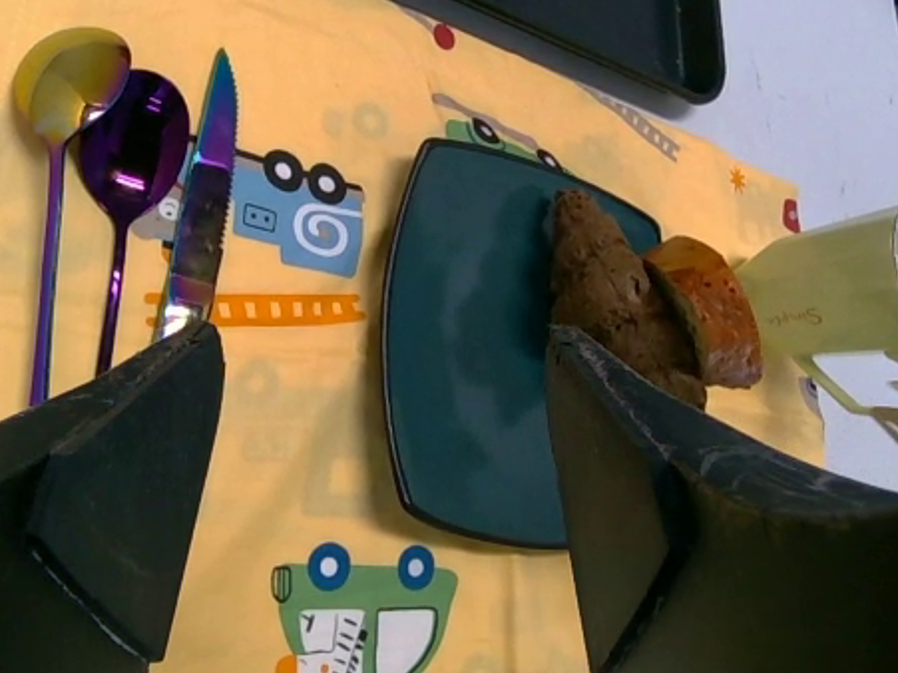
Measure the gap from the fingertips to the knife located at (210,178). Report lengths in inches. The separation between the fingertips and the knife located at (210,178) measures 7.4 in.
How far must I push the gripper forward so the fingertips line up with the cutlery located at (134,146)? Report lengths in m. The forward distance from the fingertips along the gripper's axis to the cutlery located at (134,146) is 0.127 m.
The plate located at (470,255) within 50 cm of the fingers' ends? yes
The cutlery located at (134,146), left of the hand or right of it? From the hand's current position, the cutlery located at (134,146) is to the left.
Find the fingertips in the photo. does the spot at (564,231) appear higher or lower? The spot at (564,231) is higher in the photo.
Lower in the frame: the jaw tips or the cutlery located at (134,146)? In the frame, the jaw tips appear lower than the cutlery located at (134,146).
